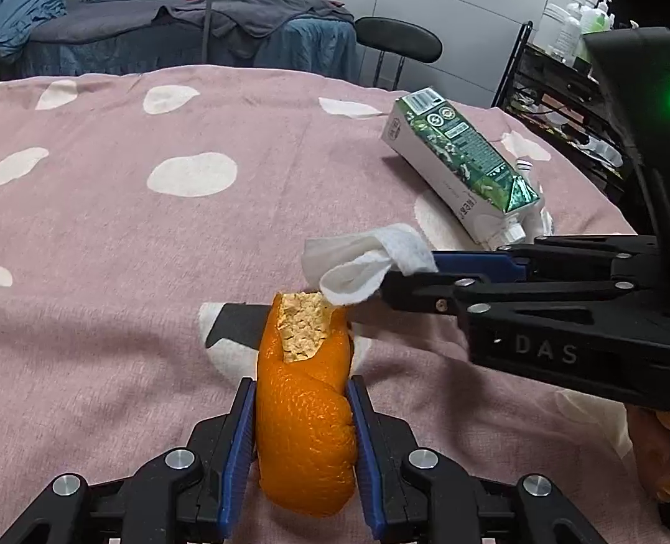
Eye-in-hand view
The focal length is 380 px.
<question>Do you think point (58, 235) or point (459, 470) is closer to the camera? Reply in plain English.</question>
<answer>Point (459, 470) is in front.</answer>
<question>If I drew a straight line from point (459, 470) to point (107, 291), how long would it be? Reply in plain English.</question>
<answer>roughly 18.3cm</answer>
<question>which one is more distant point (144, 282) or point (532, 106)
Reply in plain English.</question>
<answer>The more distant is point (532, 106).</answer>
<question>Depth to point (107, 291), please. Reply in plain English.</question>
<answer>Close to 17.6cm.</answer>
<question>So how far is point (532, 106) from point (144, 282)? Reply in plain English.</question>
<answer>It comes to 85.9cm.</answer>
